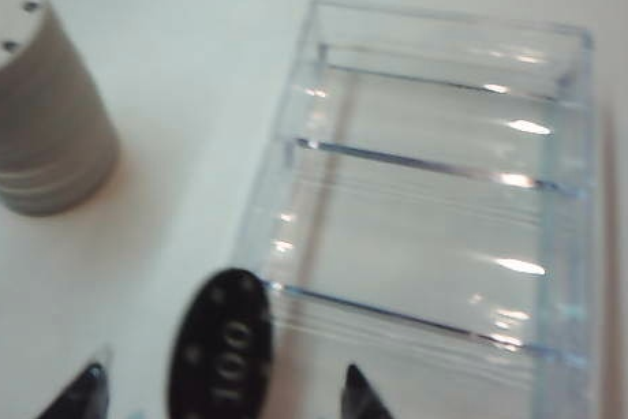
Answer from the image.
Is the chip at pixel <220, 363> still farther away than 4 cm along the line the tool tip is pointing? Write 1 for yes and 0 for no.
0
